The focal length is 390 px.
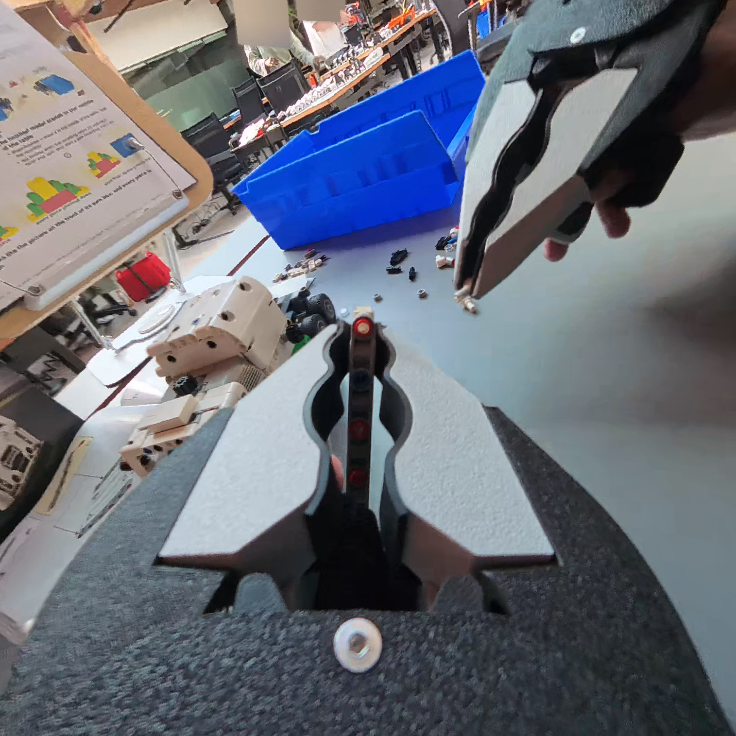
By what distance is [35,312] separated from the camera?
15.99 inches

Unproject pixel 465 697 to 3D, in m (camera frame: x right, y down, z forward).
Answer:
(0.011, 0.038, 0.045)

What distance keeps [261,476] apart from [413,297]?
27.8 cm

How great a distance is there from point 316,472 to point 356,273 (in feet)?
1.181

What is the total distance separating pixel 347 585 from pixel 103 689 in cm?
8.3

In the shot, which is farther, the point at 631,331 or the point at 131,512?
the point at 631,331

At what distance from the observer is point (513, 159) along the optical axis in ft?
0.634

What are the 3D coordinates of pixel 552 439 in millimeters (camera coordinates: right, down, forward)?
(89, 35, 191)

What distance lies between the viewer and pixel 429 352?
10.90 inches

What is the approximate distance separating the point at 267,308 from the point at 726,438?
0.243m

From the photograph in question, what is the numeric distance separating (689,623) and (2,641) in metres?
0.381

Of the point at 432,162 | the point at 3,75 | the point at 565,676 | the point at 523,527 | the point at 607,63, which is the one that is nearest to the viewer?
the point at 565,676

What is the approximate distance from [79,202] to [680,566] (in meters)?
0.592

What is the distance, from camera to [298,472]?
0.078 meters

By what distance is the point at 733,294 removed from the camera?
20.6cm

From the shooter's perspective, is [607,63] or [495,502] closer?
[495,502]

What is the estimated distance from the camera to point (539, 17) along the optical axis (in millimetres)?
186

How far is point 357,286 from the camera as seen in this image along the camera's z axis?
0.398 meters

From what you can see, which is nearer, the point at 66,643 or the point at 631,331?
the point at 66,643

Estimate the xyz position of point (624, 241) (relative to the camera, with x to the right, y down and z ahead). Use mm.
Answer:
(176, -87, 272)

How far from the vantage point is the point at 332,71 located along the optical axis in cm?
364.2

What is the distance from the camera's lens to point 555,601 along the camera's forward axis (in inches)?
2.28

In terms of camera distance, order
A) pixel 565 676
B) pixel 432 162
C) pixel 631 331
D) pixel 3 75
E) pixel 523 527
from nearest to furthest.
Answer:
pixel 565 676 < pixel 523 527 < pixel 631 331 < pixel 432 162 < pixel 3 75
